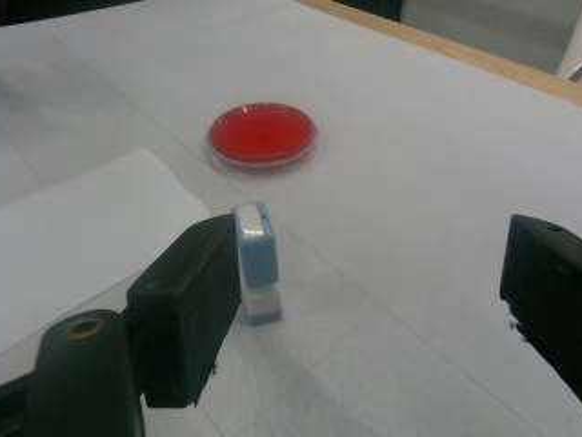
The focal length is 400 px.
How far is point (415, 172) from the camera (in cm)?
28.3
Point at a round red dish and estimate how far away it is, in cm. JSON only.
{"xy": [262, 132], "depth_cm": 29.3}
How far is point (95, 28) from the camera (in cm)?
46.2
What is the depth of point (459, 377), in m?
0.176
